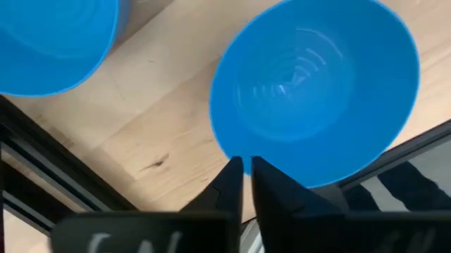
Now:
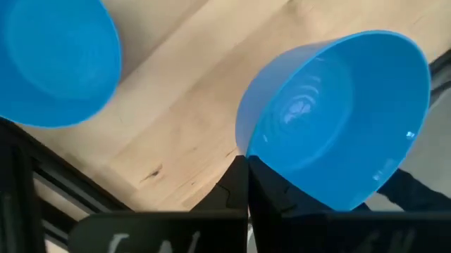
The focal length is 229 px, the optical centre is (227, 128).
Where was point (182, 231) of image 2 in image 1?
on the gripper
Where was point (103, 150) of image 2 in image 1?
[96, 127]
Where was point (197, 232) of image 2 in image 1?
on the gripper
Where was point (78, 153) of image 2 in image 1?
[66, 128]
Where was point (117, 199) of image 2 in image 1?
[111, 188]
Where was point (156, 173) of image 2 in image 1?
[160, 163]
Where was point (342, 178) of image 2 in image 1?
hidden
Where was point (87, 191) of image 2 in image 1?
[73, 175]
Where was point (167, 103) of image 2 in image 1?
[182, 77]
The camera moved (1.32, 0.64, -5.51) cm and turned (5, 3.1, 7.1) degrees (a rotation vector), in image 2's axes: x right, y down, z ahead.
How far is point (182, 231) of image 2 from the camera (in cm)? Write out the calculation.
In image 1: it moves with the camera, so can't triangulate
Depth ≈ 3.4 cm
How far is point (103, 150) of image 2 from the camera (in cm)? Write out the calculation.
In image 1: (96, 127)
Lens distortion: small
Without the rotation = (96, 127) rotated by (-5, -3.1, -7.1) degrees = (80, 165)
Disparity in x = 80 - 103 = -23 px
Pixels from centre = 80 - 227 = -147 px
Depth = (focal length × move right - pixels from centre × move ahead) / disparity = (229 × 1.32 - (-147) × (-5.51)) / (-23) = (302.28 - 809.97) / (-23) = -507.69 / (-23) = 22.1 cm
